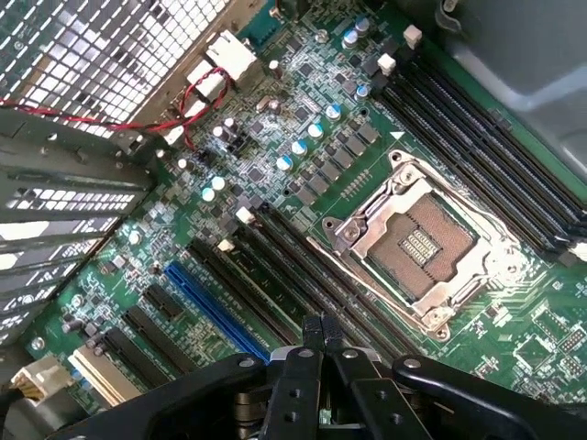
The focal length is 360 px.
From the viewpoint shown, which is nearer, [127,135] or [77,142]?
[77,142]

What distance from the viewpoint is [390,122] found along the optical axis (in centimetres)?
21.3

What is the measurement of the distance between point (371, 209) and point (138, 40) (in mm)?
143

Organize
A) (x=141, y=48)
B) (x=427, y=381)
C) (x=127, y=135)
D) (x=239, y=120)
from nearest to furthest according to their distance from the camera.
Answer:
(x=427, y=381) → (x=141, y=48) → (x=127, y=135) → (x=239, y=120)

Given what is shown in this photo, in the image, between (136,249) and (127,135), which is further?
(136,249)

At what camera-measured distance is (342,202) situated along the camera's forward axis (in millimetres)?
217

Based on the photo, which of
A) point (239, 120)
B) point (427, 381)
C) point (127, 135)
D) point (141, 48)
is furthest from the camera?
point (239, 120)

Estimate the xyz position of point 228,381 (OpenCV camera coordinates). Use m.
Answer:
(-0.017, 0.041, 0.094)

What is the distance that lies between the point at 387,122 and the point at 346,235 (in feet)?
0.233

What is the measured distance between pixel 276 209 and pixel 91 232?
11.0 centimetres

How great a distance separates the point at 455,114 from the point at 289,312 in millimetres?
152

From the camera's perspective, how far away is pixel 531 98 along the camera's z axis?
0.189m

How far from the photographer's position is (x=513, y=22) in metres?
0.161

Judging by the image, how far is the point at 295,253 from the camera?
0.218 m

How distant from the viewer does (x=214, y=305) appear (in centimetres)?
21.9

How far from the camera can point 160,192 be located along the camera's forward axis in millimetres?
229

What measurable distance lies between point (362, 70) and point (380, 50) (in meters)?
0.015

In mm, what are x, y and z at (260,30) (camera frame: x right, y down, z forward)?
(-19, -115, 212)

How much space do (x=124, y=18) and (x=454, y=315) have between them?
0.732 feet

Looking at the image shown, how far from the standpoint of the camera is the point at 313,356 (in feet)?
0.365

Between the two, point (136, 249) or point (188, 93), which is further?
point (136, 249)

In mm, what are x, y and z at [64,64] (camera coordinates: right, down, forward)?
(-85, -60, 134)

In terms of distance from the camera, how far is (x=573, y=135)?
18.4 centimetres
